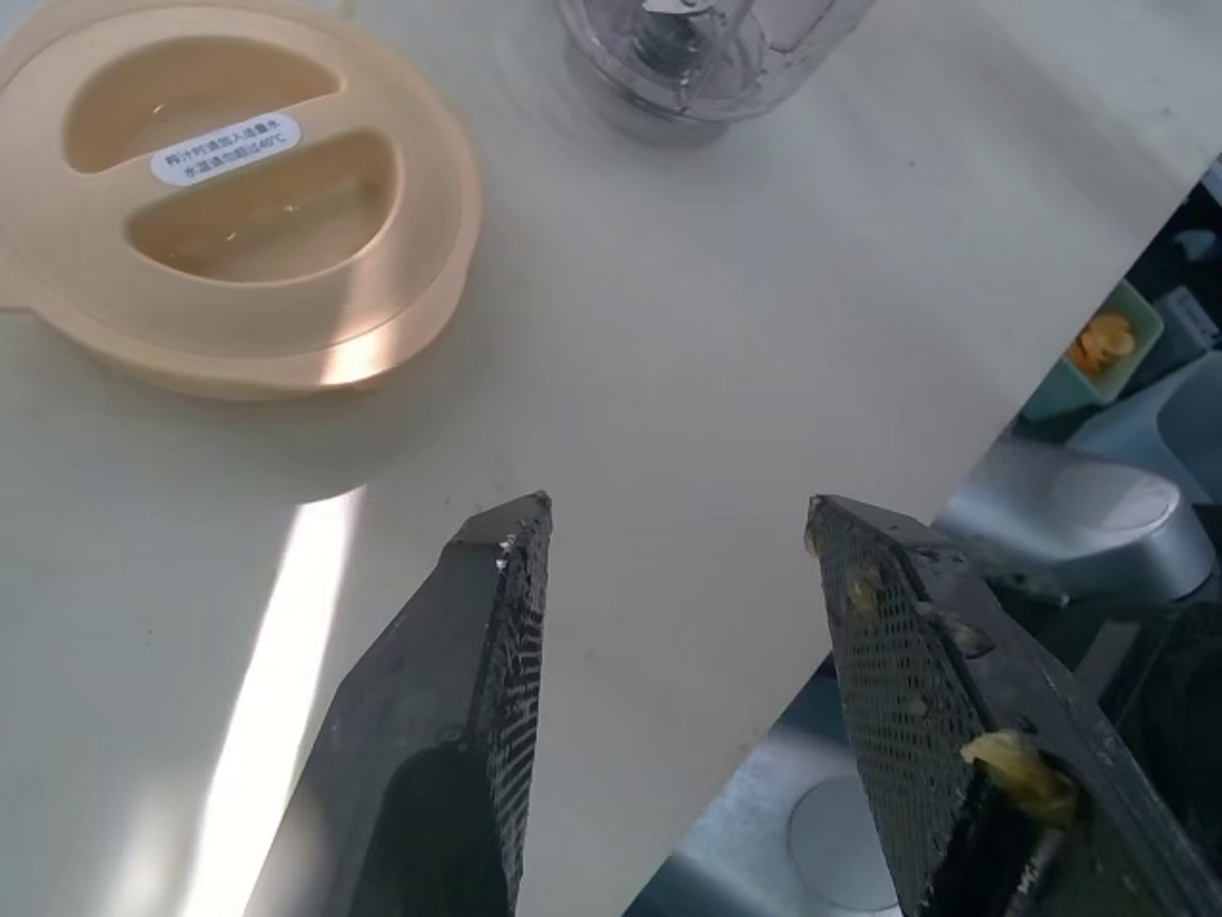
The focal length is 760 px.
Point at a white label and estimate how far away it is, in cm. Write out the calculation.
Location: (249, 142)
Endpoints: (156, 174), (296, 123)
Size in the image = sqrt((296 - 156)^2 + (174 - 123)^2) = 149 px
Physical size: about 3.8 cm
Depth = focal length * physical size / size in the image = 760 * 3.8 / 149 = 19.4 cm
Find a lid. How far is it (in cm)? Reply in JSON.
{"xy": [239, 211], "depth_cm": 20.0}
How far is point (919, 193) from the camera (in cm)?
32.2
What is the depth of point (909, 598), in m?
0.072
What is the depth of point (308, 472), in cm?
19.0
